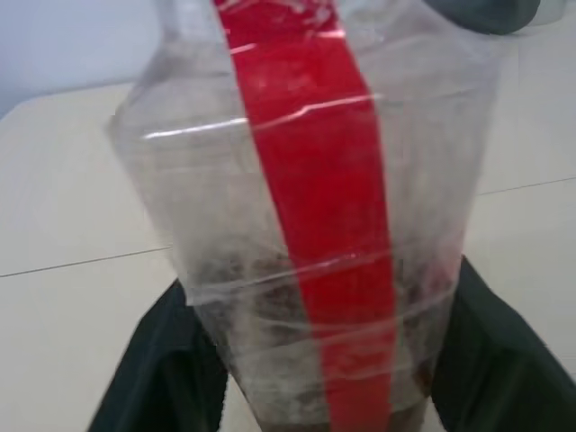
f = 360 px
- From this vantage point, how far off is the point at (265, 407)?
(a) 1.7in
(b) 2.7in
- (b) 2.7in
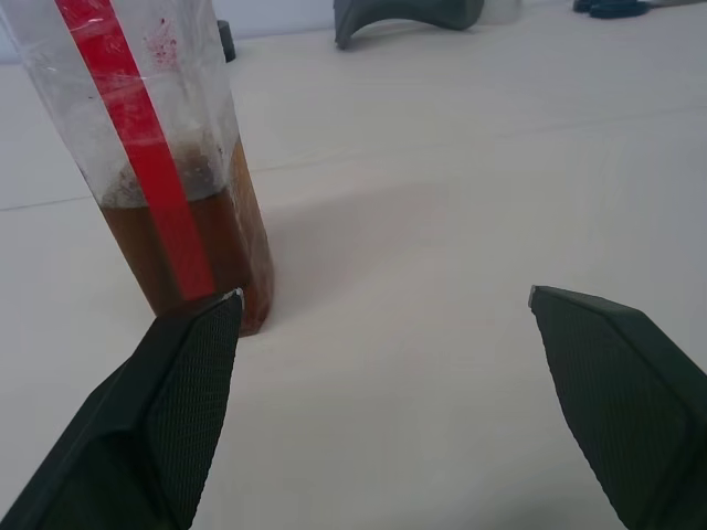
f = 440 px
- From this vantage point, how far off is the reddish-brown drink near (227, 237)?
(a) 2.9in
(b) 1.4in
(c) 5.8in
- (c) 5.8in
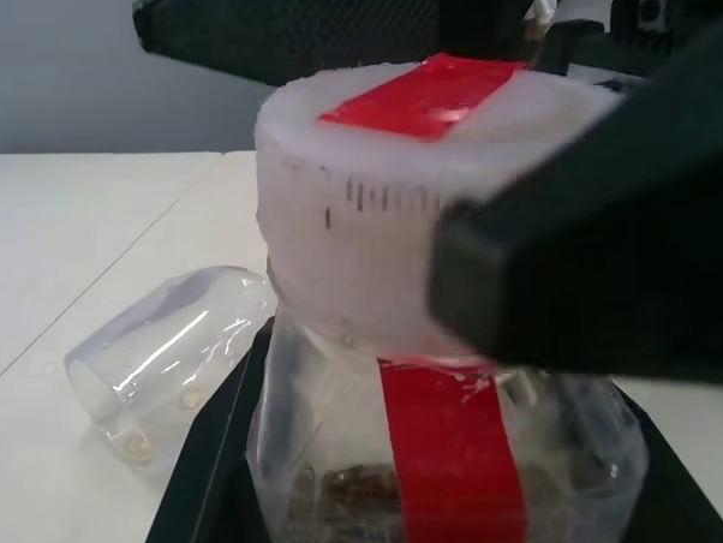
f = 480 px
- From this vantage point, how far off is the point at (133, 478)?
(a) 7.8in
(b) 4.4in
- (a) 7.8in
